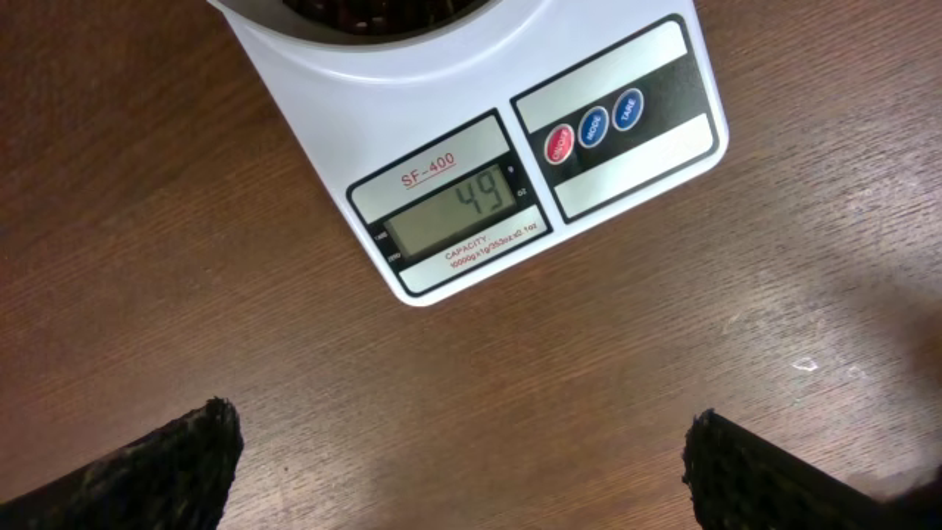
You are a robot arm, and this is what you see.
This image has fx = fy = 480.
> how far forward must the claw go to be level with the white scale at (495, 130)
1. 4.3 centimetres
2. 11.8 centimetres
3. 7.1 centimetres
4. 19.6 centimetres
2.
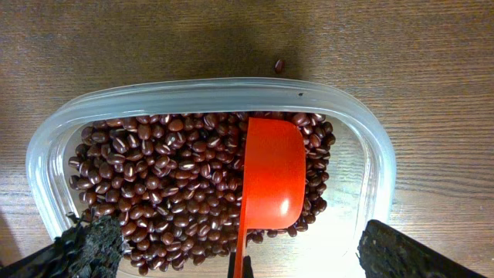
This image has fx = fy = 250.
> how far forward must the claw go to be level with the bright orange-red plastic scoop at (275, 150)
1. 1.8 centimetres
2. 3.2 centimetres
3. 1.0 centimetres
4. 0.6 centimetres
2.
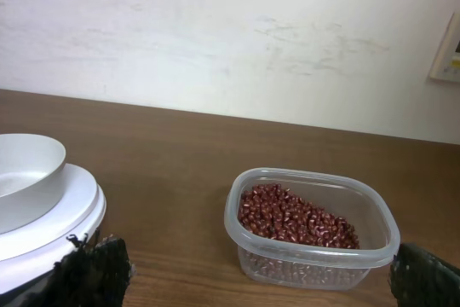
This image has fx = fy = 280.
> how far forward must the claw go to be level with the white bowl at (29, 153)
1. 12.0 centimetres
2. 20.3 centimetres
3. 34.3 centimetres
2.
